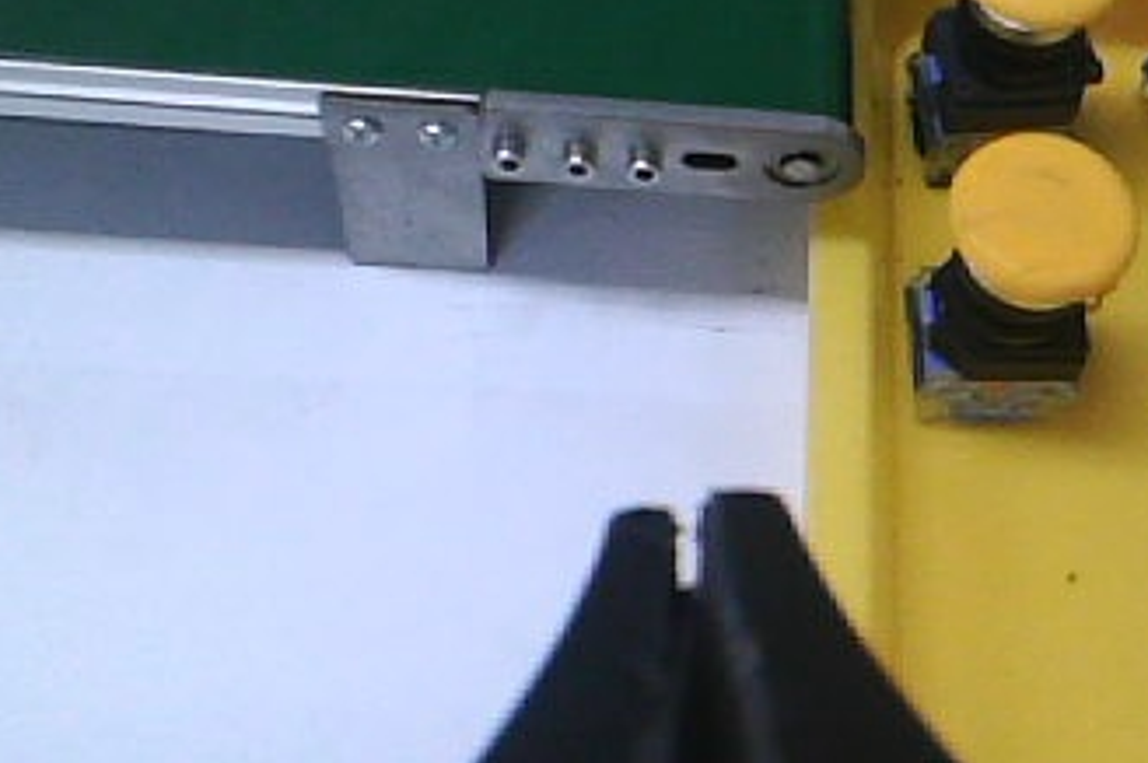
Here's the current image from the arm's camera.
The true width of the yellow button near column 1041, row 215 is 36 millimeters.
